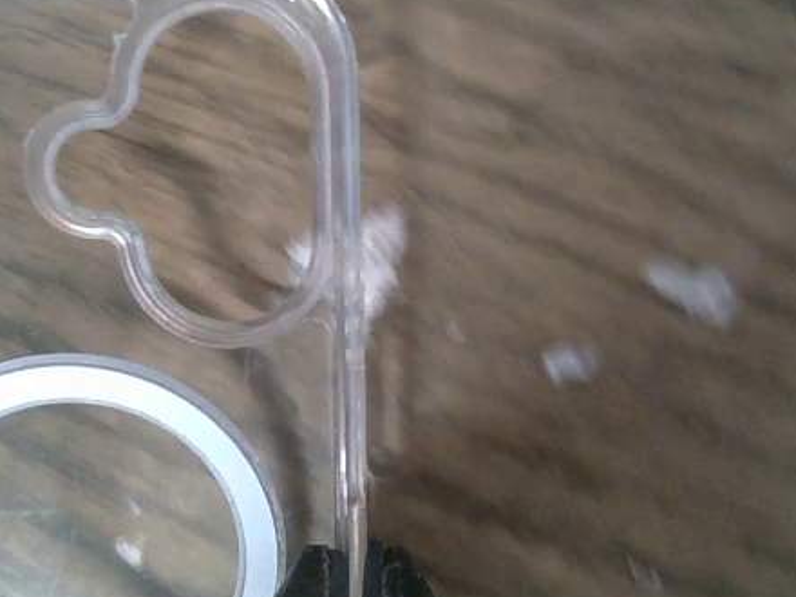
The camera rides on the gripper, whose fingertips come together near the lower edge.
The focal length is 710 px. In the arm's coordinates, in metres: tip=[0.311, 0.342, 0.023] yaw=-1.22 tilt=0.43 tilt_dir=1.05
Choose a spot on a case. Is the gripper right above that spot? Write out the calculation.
Case: pixel (62, 447)
Going straight down, the gripper lands at: (364, 572)
Error right in the image: about -0.050 m
Error up in the image: about 0.014 m
Image right, in the arm's axes = (cos(yaw), sin(yaw)) = (cos(-1.22), sin(-1.22)) = (0.344, -0.939)
Image up, in the arm's axes = (-sin(yaw), cos(yaw)) = (0.939, 0.344)
Move = error right * image right + error up * image up = -0.050 * (0.344, -0.939) + 0.014 * (0.939, 0.344) = (-0.004, 0.052) m
Goal = tip + move = (0.311, 0.342) + (-0.004, 0.052) = (0.307, 0.394) m
Distance to move = sqrt((-0.004)^2 + 0.052^2) = 0.052 m
Lined up (within 0.02 m)? 0.052 >= 0.02, so no
